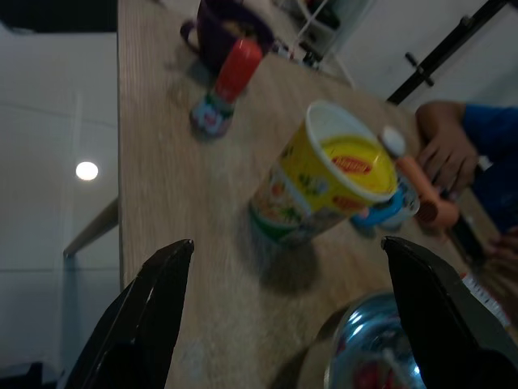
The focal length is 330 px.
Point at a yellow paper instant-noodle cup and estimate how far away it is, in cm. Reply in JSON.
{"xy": [333, 170], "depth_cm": 20.2}
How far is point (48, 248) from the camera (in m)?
0.87
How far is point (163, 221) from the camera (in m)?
0.24
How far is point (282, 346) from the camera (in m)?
0.22
